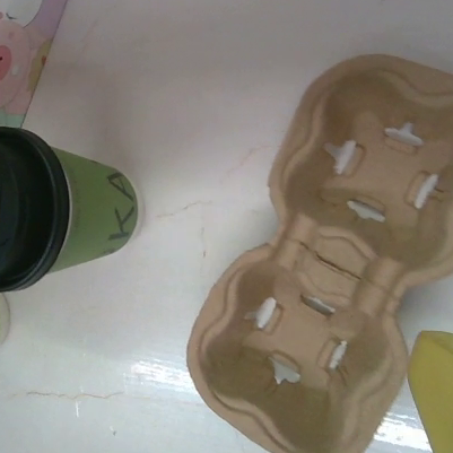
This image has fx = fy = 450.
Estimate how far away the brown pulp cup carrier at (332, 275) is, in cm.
23.0
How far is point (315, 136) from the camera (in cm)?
23.5
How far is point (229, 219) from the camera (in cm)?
29.6
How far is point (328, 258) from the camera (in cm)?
22.5
